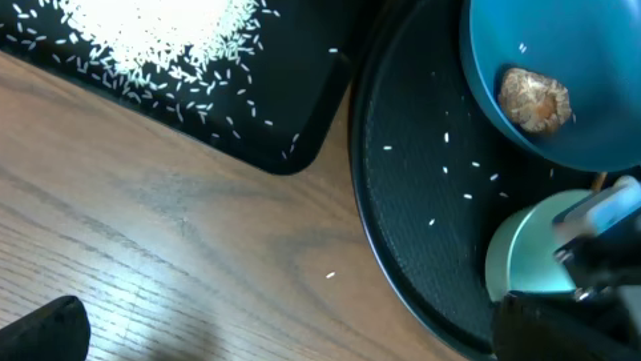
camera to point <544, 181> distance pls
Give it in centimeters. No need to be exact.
About 36 centimeters

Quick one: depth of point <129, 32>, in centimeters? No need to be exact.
About 29 centimeters

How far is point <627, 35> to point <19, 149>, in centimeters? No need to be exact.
About 47 centimeters

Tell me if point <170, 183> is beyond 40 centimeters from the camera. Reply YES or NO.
NO

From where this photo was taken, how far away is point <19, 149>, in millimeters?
About 275 millimeters

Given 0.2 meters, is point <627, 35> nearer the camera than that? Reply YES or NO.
NO

